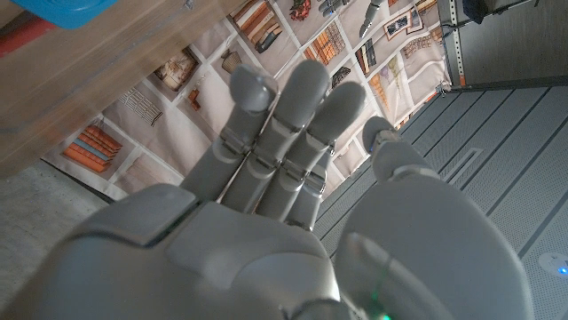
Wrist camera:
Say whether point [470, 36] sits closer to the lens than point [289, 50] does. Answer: no
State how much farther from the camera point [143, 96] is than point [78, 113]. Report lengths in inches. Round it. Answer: approx. 6 in
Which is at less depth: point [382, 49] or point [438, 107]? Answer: point [382, 49]
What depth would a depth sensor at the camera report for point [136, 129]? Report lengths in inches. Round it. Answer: approx. 28 in
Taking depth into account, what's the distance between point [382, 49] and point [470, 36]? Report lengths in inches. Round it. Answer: approx. 59 in
